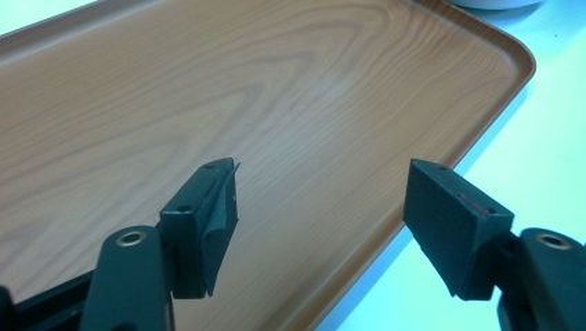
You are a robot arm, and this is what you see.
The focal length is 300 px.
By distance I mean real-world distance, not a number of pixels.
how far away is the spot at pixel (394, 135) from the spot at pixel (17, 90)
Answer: Approximately 243 millimetres
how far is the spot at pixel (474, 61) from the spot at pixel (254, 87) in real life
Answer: Approximately 173 millimetres
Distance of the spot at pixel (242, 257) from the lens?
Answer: Approximately 147 millimetres
